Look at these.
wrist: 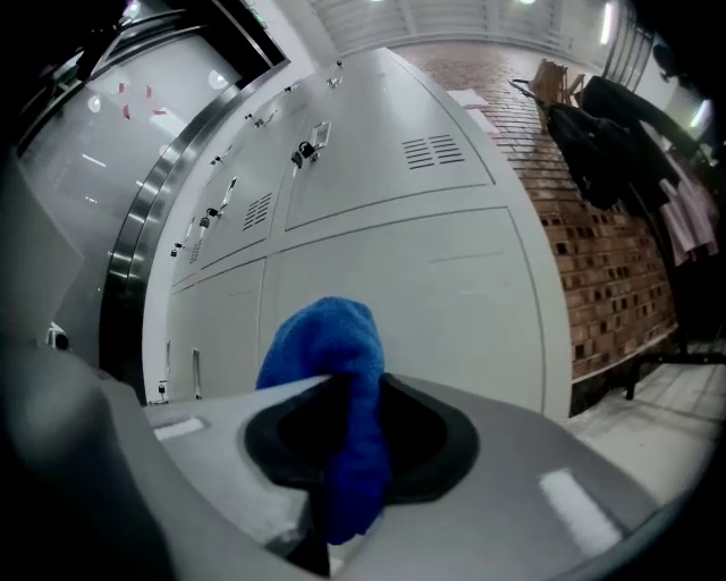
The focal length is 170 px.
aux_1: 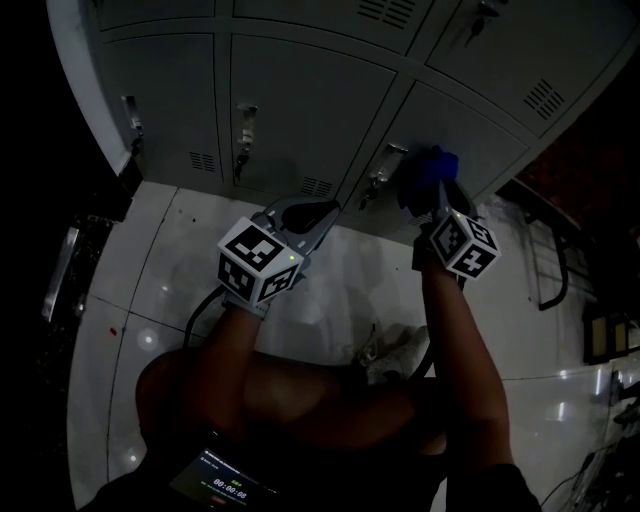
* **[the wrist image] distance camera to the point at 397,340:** 138 millimeters
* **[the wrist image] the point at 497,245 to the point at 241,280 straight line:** 324 millimeters
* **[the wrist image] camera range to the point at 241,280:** 231 millimeters
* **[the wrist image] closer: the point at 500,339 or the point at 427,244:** the point at 500,339
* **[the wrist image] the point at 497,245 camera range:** 125 millimeters
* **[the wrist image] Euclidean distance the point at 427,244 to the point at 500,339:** 101 millimeters
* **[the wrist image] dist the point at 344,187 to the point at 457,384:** 241 millimeters
